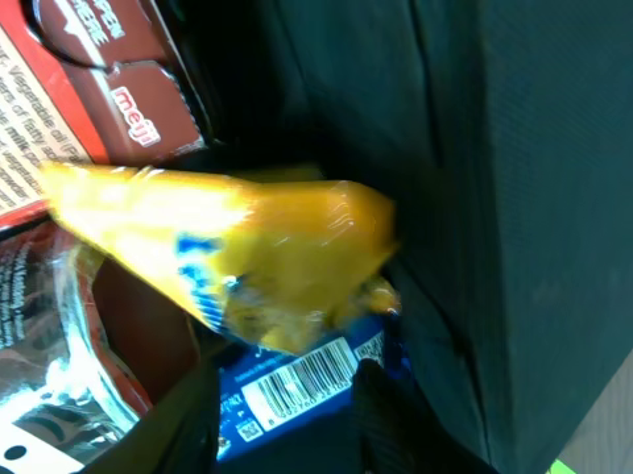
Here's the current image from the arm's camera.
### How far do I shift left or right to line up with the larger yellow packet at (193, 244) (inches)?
0.6 inches to the left

